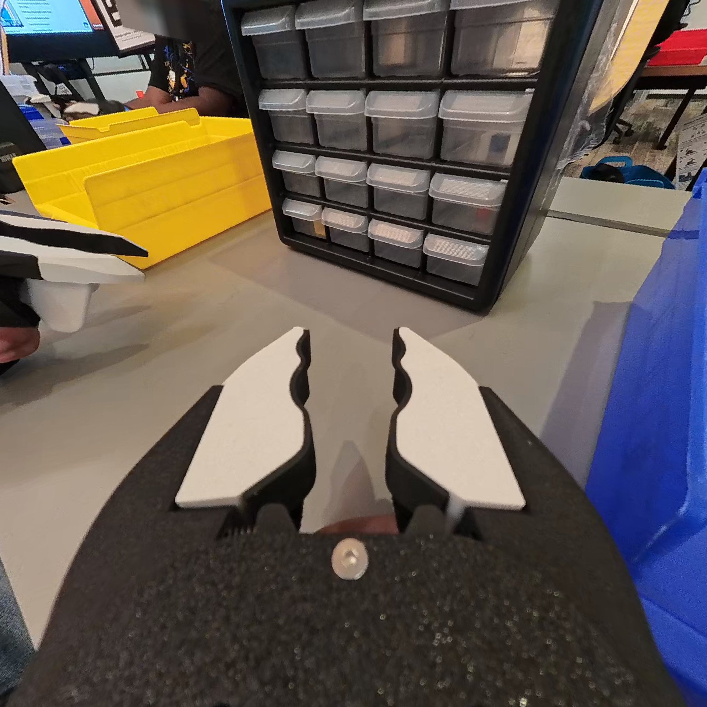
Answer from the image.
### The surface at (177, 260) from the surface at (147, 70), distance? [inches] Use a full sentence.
The estimated distance from the surface at (147, 70) to the surface at (177, 260) is 187 inches.

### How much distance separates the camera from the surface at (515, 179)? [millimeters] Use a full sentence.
From where the picture was taken, the surface at (515, 179) is about 191 millimeters away.

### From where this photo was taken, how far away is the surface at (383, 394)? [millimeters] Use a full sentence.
Measured from the camera, the surface at (383, 394) is 217 millimeters away.

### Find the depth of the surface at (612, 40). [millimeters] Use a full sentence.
The surface at (612, 40) lies at roughly 201 millimeters from the camera.

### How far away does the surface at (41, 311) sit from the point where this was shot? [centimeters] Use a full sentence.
The camera is separated from the surface at (41, 311) by 21 centimeters.

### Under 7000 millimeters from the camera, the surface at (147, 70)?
Yes

